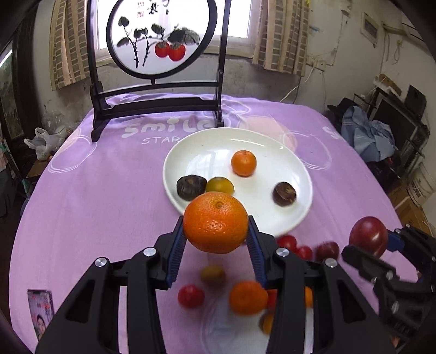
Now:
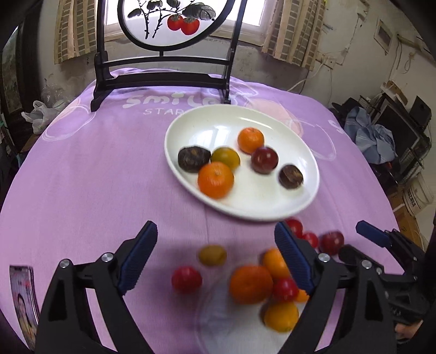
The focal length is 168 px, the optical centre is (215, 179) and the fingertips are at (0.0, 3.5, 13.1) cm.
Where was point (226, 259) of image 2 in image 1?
[225, 278]
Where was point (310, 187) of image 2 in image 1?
[303, 202]
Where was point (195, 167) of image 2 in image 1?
[192, 195]
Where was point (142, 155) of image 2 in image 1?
[144, 185]
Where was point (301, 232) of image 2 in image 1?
[295, 247]
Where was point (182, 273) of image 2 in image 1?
[187, 291]
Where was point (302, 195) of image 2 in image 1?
[296, 210]
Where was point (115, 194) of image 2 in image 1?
[123, 223]
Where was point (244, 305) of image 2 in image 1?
[244, 316]
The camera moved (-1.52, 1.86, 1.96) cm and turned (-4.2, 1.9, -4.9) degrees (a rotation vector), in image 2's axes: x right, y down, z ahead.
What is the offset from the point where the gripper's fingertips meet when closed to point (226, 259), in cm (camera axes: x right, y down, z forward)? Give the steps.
In image 1: (225, 278)
Lens distortion: too large to triangulate
Estimated depth ~ 17.4 cm
Right of the camera ~ 1.2 cm
Down from the camera ~ 9.1 cm
Offset = (right, down, depth) - fingertips = (1.2, 9.1, 17.4) - (0.0, 3.5, 13.1) = (1.2, 5.6, 4.3) cm
Is that point where the fingertips would close? no
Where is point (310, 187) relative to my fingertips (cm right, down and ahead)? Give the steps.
In image 1: (303, 202)
Lens distortion: too large to triangulate
Estimated depth ~ 22.9 cm
Right of the camera ~ 14.6 cm
Down from the camera ~ 1.2 cm
Offset = (right, down, depth) - fingertips = (14.6, 1.2, 22.9) - (0.0, 3.5, 13.1) = (14.6, -2.3, 9.8) cm
Is that point where the fingertips would close? no
